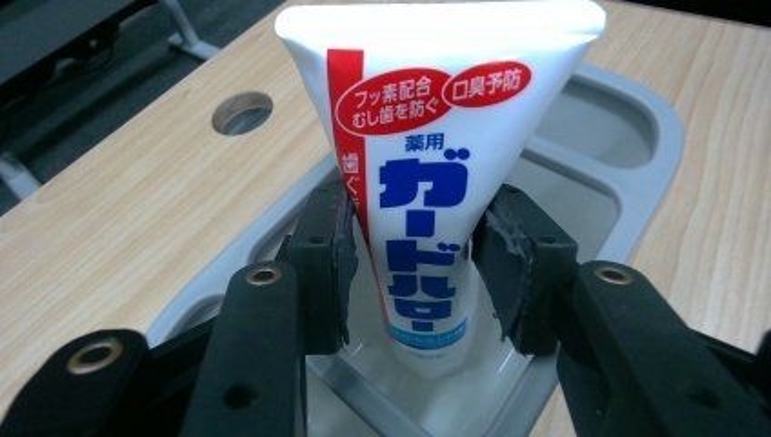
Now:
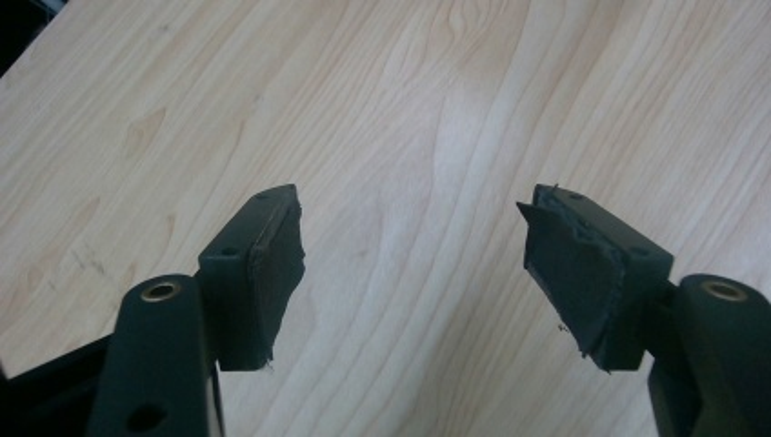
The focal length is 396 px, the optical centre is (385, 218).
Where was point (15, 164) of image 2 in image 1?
out of view
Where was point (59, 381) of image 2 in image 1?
on the gripper
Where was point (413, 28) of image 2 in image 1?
out of view
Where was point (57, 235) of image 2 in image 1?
out of view
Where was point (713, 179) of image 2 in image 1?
out of view
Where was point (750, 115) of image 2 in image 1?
out of view
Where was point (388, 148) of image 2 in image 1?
out of view
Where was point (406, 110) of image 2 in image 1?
out of view
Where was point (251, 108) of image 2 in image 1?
out of view
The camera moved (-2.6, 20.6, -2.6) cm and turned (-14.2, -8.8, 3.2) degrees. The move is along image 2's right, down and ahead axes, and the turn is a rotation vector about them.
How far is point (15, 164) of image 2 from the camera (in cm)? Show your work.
Same point in image 1: out of view, so can't triangulate
Estimated depth ≈ 27.4 cm
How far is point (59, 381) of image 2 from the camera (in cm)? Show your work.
Same point in image 1: it moves with the camera, so can't triangulate
Estimated depth ≈ 6.2 cm
